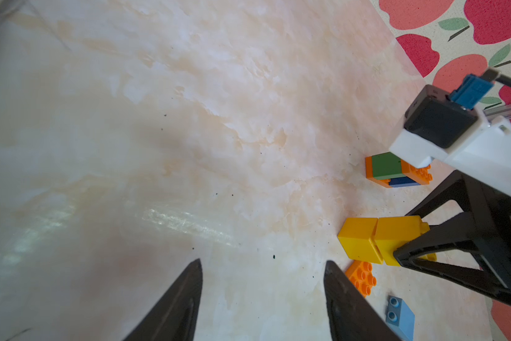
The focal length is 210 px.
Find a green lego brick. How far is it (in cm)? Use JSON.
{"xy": [385, 161], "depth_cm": 29.1}
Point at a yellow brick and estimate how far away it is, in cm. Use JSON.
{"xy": [356, 234], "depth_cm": 22.2}
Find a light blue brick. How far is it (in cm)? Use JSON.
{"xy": [399, 314], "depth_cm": 25.6}
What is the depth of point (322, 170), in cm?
25.0
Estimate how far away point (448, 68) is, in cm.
62.2
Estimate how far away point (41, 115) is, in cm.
11.5
